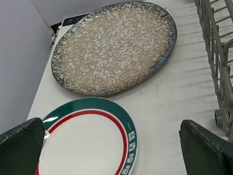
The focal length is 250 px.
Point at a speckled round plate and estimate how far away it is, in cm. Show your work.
Position in the image: (115, 46)
Edges: (54, 78), (172, 19)
Apparent span = √((172 − 54)² + (78 − 19)²) = 132 px
Actual span ≈ 27.1 cm
Distance from the camera = focal length × actual span ÷ apparent span = 250 × 27.1 ÷ 132 = 51.3 cm
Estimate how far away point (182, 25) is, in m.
0.514
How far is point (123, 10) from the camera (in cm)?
59.8
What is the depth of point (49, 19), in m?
0.686
